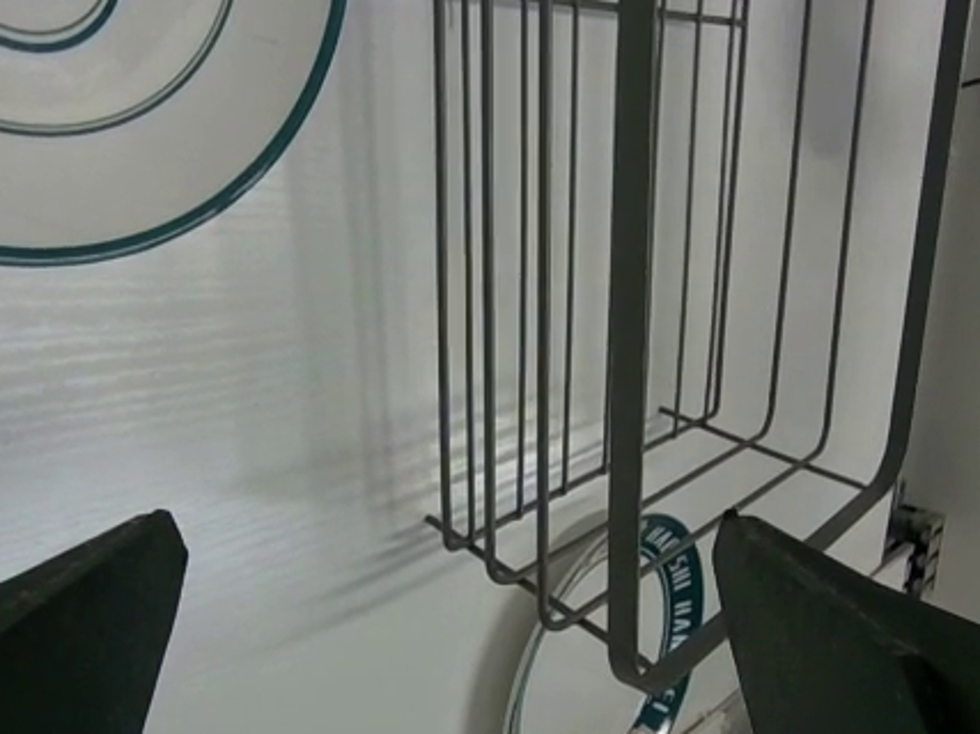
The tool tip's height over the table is 134 millimetres.
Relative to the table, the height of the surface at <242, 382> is 0 millimetres.
